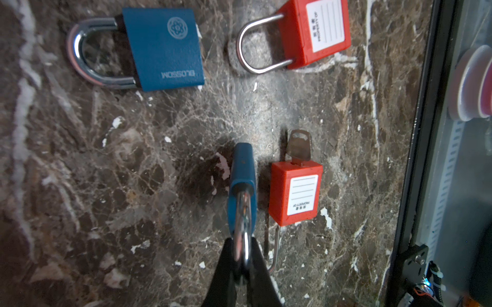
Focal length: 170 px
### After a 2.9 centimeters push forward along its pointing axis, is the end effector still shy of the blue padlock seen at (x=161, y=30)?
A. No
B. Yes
B

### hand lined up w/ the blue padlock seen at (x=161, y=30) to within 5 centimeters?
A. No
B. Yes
A

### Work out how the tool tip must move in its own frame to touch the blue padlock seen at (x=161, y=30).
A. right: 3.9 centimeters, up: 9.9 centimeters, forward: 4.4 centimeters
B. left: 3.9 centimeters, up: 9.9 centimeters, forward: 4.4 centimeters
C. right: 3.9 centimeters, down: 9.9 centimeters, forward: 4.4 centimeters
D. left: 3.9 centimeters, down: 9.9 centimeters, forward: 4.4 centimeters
B

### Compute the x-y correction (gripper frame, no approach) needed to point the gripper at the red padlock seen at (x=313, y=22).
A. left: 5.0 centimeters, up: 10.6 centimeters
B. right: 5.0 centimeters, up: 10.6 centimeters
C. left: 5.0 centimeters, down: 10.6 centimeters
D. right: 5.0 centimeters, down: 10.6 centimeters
B

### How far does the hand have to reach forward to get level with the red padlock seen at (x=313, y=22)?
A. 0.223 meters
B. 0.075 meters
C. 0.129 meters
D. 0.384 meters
B

